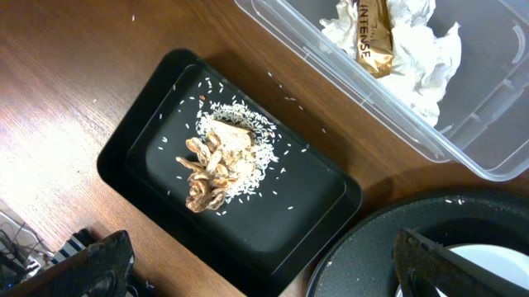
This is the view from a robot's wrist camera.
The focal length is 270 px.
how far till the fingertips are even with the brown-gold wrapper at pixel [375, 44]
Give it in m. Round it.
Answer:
0.22 meters
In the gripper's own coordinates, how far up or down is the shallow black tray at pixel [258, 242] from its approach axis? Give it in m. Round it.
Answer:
down 0.19 meters
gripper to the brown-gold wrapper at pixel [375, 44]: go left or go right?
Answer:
right
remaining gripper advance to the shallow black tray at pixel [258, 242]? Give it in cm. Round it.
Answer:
19 centimeters
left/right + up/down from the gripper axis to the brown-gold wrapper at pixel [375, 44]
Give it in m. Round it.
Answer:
right 0.11 meters; up 0.05 meters
